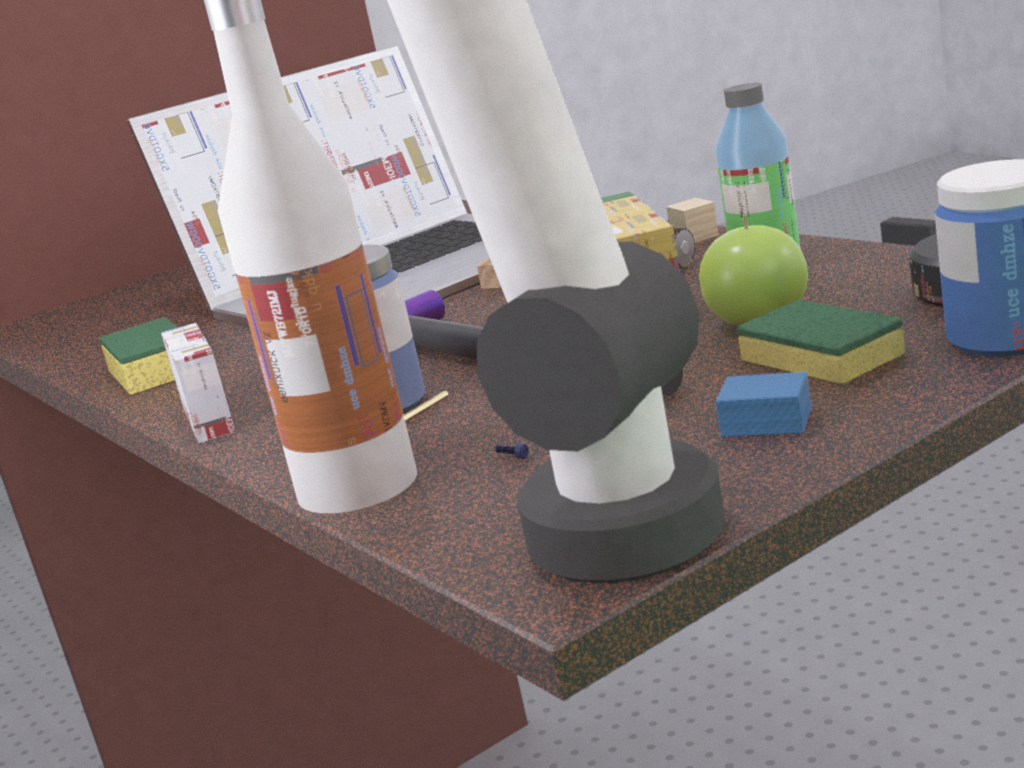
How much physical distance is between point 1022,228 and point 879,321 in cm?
10.6

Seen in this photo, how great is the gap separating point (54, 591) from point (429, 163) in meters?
0.649

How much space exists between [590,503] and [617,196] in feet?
2.088

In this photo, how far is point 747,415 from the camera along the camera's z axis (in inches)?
31.06

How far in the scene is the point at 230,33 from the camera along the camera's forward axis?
73.5 cm

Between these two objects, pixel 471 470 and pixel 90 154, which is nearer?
pixel 471 470

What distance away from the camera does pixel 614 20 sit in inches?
163.58

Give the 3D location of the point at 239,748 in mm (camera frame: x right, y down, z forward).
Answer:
(-347, 464, 1715)

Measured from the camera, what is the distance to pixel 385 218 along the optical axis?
55.68 inches

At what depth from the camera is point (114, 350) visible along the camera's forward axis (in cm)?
113.1

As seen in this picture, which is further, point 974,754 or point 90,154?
point 974,754

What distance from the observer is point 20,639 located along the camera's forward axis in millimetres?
2592

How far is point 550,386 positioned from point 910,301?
421 mm

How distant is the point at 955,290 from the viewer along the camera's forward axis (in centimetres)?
83.1

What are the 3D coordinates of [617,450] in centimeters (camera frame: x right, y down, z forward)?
(5.1, 3.2, 65.5)

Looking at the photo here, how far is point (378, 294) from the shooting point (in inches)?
35.91

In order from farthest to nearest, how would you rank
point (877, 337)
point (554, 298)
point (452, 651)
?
1. point (452, 651)
2. point (877, 337)
3. point (554, 298)
